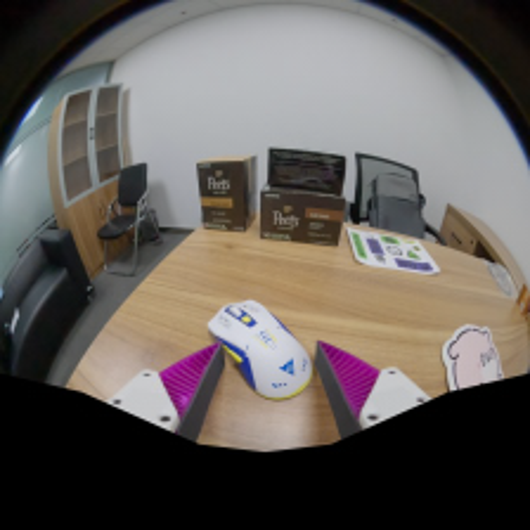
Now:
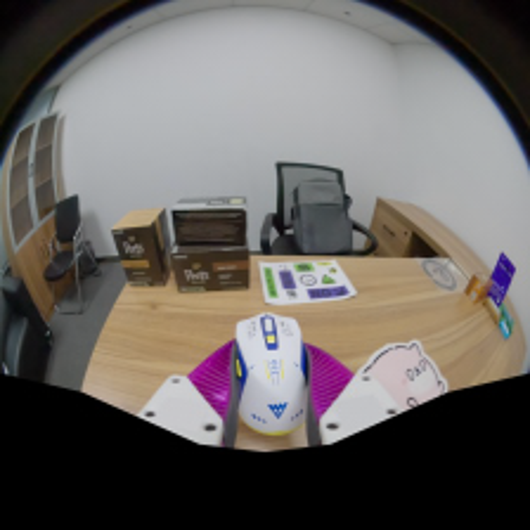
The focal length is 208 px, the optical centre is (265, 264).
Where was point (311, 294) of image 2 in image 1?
[398, 263]
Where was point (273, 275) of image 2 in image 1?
[361, 240]
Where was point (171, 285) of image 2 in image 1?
[252, 231]
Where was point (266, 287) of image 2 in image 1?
[355, 247]
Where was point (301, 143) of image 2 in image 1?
[378, 139]
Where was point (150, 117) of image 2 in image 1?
[227, 97]
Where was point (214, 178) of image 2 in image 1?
hidden
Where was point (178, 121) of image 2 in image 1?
[257, 104]
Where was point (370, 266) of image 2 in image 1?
[448, 254]
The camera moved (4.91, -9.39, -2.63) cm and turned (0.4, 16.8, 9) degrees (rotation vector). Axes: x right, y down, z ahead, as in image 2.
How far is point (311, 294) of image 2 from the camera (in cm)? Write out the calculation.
In image 1: (398, 263)
Lens distortion: too large to triangulate
Depth by eye ≈ 42.4 cm
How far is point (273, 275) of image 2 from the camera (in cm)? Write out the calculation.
In image 1: (361, 240)
Lens distortion: too large to triangulate
Depth by eye ≈ 46.7 cm
